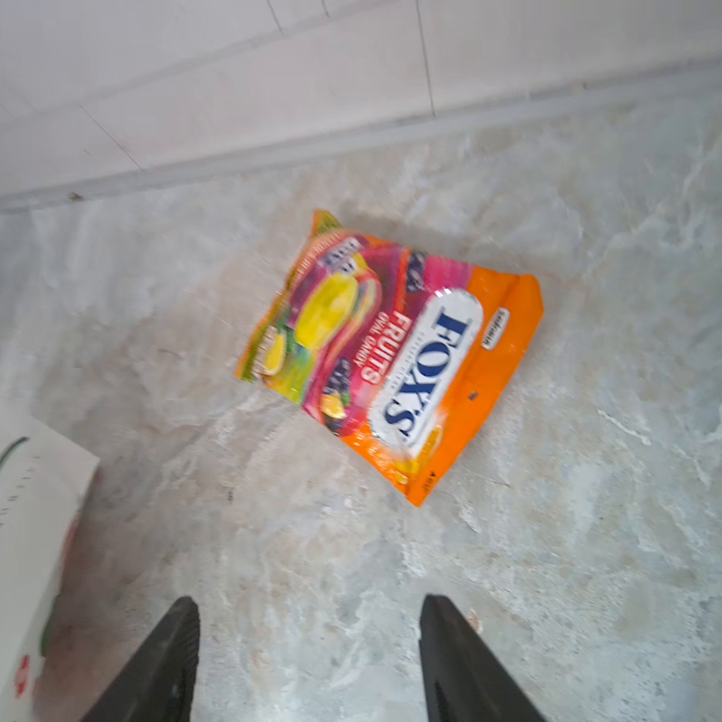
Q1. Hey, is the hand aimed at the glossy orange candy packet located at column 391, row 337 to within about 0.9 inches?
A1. nope

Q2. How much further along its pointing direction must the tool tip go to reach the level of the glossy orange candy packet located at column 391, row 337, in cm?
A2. approx. 17.8 centimetres

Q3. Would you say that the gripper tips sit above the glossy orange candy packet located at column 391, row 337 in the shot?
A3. nope

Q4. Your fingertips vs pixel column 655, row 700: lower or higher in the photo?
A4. higher

